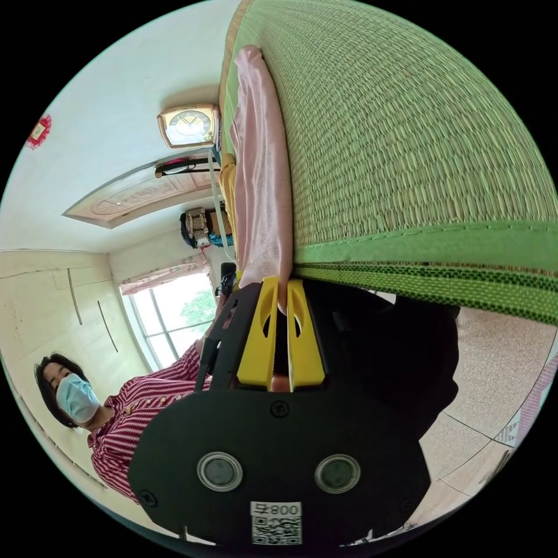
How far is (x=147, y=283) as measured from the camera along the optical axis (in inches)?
121.82

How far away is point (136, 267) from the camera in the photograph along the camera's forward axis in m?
2.96

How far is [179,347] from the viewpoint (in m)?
3.65

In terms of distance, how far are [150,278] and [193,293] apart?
109.7 cm

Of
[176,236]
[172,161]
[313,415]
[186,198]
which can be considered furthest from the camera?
[176,236]

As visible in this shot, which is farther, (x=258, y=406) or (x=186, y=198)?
(x=186, y=198)

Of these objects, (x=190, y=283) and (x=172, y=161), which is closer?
(x=172, y=161)

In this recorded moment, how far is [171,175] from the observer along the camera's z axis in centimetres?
142.6

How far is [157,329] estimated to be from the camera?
3.46 meters

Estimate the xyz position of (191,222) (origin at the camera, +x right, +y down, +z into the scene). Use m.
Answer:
(-1.522, -1.053, 2.439)

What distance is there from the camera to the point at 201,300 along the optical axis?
3.64 metres

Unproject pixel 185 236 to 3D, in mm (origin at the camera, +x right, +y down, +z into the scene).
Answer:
(-1608, -820, 2433)

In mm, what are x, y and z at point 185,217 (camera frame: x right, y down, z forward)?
(-1660, -1162, 2426)

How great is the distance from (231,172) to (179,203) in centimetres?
222.9

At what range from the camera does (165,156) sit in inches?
39.65

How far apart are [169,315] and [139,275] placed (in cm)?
122.9

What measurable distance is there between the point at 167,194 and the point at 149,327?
133.17 inches

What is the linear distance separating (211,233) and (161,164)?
5.344ft

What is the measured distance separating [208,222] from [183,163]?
4.991ft

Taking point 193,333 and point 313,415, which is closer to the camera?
point 313,415

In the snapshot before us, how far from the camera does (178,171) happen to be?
124.4 cm

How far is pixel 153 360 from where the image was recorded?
342.4cm

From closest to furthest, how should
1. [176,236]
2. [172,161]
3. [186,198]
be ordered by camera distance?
[172,161]
[186,198]
[176,236]
